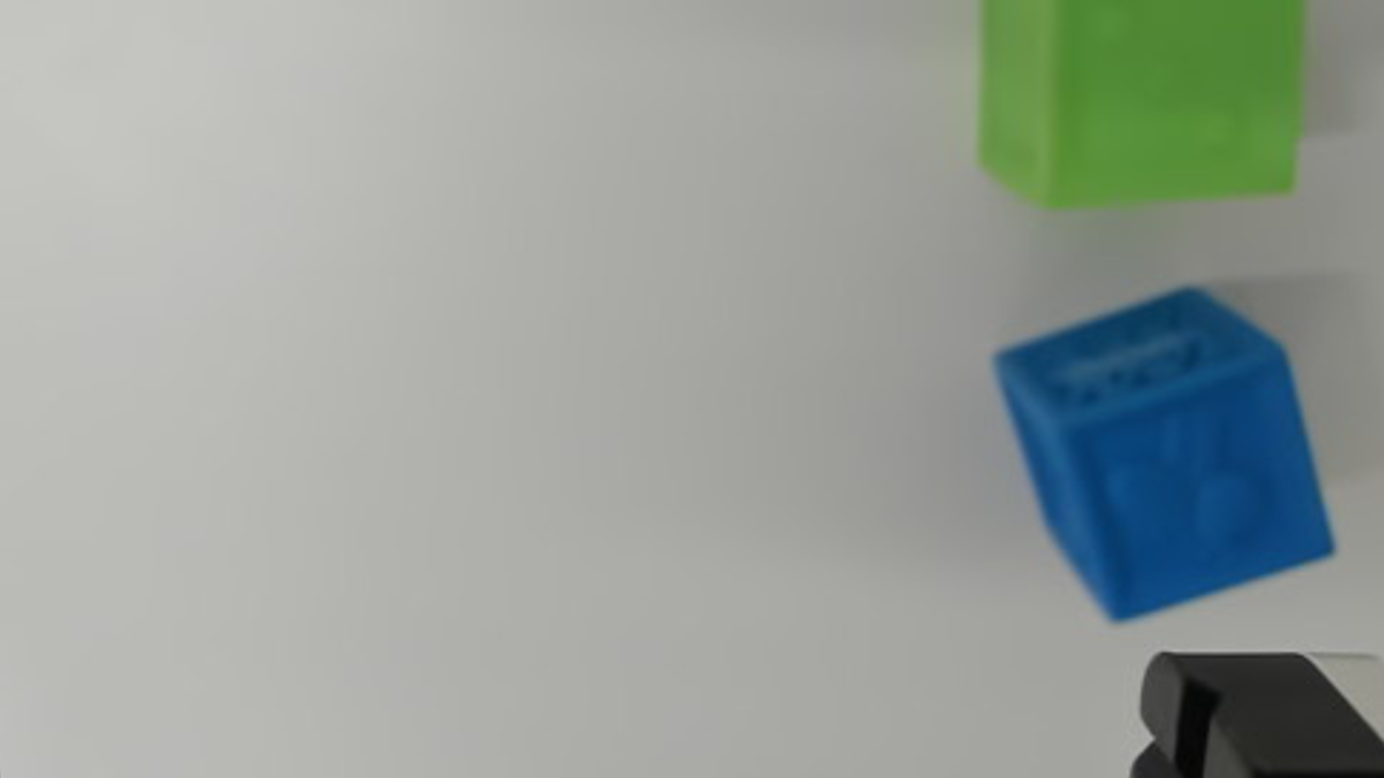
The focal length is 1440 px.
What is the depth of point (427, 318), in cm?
38.0
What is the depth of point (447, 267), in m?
0.377
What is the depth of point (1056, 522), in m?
0.374
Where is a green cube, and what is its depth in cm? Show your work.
Pixel: (1139, 52)
Edges: (985, 68), (1302, 68)
Size in pixels = 1302 - 985 = 317 px
True size ≈ 6.9 cm
Depth = focal length × true size / size in pixels = 1440 × 6.9 / 317 = 31.3 cm
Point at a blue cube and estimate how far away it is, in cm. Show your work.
Pixel: (1159, 419)
Edges: (1125, 311), (1214, 589)
Size in pixels = √((1214 - 1125)² + (589 - 311)²) = 292 px
True size ≈ 7.1 cm
Depth = focal length × true size / size in pixels = 1440 × 7.1 / 292 = 35.0 cm
